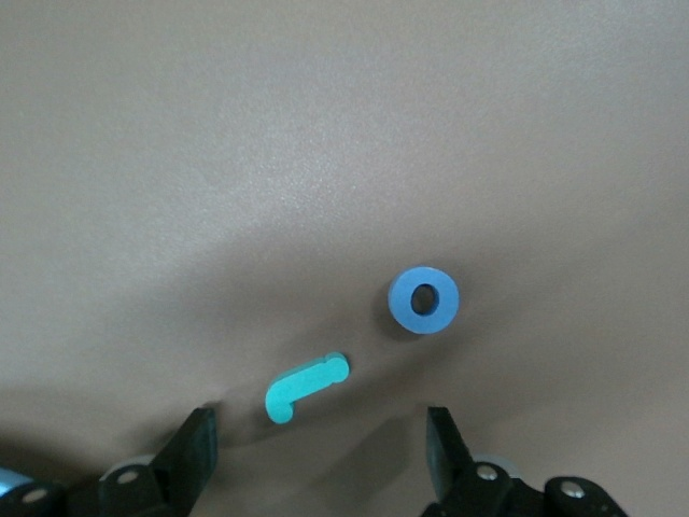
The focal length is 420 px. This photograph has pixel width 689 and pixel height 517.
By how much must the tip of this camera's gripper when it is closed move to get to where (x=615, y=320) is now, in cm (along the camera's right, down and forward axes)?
(11.7, -3.9, 0.0)

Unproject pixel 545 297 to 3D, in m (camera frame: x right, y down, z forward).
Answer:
(0.077, 0.014, 0.162)

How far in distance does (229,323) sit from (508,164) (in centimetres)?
12.1

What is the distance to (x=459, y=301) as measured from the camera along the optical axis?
15.9 cm

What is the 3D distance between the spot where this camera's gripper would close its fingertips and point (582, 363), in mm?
106

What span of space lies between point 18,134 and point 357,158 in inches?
4.69

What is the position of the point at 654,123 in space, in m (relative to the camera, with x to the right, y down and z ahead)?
(0.120, -0.055, 0.162)

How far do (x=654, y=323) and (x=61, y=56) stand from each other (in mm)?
243

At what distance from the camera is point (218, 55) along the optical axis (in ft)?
0.486

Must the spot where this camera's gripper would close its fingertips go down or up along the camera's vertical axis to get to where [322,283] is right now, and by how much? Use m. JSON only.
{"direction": "up", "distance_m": 0.055}

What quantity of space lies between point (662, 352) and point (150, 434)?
0.202 meters

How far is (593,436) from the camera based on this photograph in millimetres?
166

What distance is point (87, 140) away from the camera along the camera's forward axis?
0.480ft

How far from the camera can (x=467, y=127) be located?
0.514ft

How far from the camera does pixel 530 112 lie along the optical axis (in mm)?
158

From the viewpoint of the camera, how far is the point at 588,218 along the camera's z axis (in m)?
0.162

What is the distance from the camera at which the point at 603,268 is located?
0.163 m

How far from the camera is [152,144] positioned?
0.148 m

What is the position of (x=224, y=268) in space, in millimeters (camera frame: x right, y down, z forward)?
(-45, 2, 152)

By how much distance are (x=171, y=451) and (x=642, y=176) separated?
0.638ft

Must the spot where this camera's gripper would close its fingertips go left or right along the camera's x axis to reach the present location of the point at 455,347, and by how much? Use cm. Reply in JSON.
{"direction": "right", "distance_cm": 5.2}

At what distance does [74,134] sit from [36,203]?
0.028 meters
